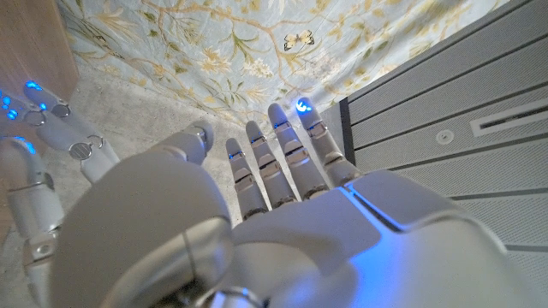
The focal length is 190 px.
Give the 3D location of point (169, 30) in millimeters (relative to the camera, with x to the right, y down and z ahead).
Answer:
(-267, -315, 510)

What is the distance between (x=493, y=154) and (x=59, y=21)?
5.317ft

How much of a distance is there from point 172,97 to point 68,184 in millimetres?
425

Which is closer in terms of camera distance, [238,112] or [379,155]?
[238,112]

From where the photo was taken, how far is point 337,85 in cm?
65.4

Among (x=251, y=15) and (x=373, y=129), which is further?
(x=373, y=129)

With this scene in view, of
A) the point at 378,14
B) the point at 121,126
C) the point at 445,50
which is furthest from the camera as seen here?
the point at 445,50

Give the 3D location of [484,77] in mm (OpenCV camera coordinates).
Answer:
(1067, -372, 951)

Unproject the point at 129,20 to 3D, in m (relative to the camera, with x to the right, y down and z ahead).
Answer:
(-0.362, -0.329, 0.493)

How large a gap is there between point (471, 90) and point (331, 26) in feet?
3.32

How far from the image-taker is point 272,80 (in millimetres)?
656

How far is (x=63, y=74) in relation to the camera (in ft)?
1.84

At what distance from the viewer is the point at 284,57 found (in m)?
0.57

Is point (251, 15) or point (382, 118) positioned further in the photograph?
point (382, 118)

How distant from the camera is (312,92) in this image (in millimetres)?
699

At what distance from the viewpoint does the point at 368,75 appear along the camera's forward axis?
24.03 inches

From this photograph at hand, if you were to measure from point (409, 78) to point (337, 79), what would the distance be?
92.5cm

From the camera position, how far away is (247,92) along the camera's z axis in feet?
2.38

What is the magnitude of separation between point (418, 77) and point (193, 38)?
131.9cm

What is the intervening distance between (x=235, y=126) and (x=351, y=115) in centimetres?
100.6

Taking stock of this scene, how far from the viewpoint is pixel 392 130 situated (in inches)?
48.58

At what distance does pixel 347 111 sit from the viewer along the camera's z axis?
1553 mm

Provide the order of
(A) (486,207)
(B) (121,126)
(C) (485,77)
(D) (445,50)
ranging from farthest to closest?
(D) (445,50) > (C) (485,77) > (A) (486,207) > (B) (121,126)
